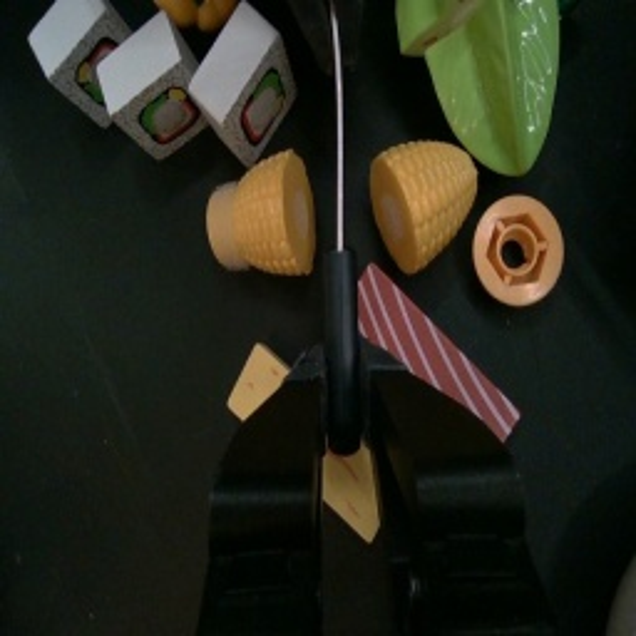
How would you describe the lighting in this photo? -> Dim, with slightly soft focus
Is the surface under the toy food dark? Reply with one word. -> Yes
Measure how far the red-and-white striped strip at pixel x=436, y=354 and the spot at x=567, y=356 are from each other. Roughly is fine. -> 6 centimeters
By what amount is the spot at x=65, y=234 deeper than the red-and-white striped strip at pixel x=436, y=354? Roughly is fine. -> 5 centimeters
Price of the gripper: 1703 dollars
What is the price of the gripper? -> The gripper's price is 1703 dollars.
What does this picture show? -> A black gripper holds a thin blade with a black handle over a dark surface scattered with toy food pieces.
